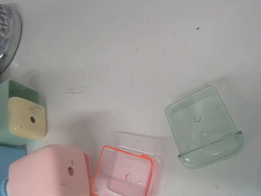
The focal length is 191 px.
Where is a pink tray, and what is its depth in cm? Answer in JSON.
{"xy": [123, 181], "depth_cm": 21.5}
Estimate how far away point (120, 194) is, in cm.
21.4
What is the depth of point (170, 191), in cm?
19.3
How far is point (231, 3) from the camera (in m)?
0.210
